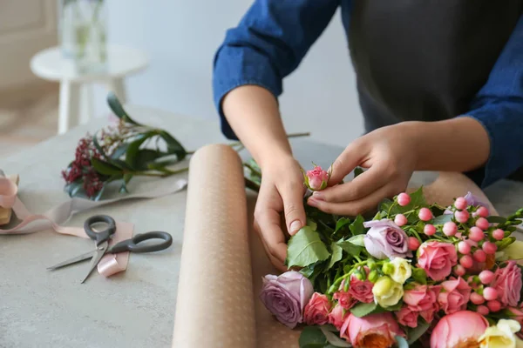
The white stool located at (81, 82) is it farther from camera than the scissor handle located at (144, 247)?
Yes
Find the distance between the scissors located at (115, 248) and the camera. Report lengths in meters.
About 1.27 m.
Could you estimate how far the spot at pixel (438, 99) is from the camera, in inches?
Looks like 63 in.
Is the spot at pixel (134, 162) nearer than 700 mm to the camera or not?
No
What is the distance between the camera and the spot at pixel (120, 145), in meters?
It's about 1.53 m away.
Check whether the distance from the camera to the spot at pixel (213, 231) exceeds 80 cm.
Yes
